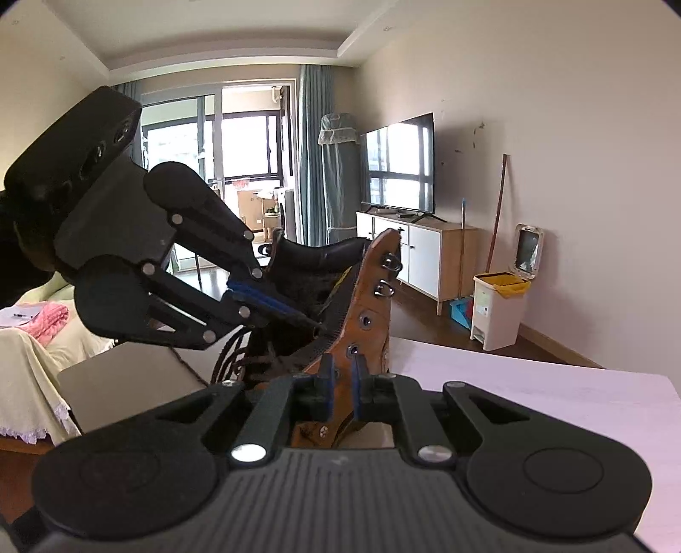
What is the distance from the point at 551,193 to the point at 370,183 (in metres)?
2.178

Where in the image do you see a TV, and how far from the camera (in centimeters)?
[399,162], 257.1 centimeters

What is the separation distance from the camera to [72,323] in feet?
3.575

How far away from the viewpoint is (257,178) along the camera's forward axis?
4913mm

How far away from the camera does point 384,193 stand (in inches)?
117.97

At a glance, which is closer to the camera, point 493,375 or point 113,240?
point 113,240

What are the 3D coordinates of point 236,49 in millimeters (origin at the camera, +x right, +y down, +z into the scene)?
(-1173, -2683, 2612)

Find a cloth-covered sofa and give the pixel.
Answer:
(25, 361)

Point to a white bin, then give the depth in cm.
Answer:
(498, 310), 157.0 cm

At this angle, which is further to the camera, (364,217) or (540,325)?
(364,217)

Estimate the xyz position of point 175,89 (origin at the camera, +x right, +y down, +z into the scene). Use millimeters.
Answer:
(-2058, -2491, 2949)

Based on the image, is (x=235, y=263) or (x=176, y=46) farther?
(x=176, y=46)

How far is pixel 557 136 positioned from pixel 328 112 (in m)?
2.967

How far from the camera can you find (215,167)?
3.654 m

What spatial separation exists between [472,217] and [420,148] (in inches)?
25.70

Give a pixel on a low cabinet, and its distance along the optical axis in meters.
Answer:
(429, 251), 2.105 meters

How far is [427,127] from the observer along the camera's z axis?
199.7 centimetres

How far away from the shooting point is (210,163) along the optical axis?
3678 millimetres

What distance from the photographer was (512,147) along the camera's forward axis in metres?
1.587

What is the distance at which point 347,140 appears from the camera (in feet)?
11.024

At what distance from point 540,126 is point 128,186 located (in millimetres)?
1941

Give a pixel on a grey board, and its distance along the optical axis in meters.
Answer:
[128, 382], 0.342 meters
